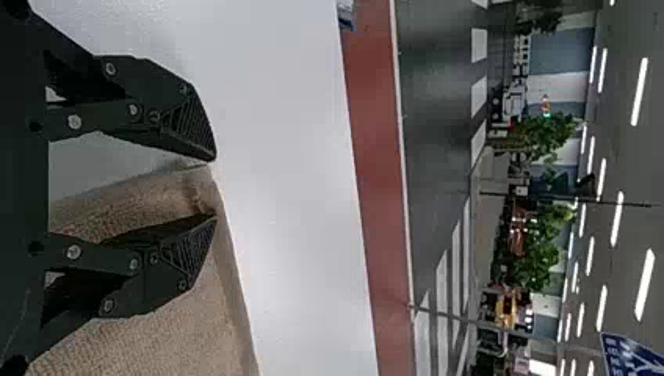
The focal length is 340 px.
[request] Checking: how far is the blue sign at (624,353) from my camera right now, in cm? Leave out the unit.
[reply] 252.2
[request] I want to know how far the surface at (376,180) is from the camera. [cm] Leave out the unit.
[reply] 255.5
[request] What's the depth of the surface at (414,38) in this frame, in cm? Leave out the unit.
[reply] 313.6
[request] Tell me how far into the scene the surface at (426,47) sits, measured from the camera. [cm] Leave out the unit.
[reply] 347.0
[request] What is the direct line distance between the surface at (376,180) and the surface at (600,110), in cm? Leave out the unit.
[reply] 1017.0
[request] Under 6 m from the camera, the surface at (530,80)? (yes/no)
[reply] No
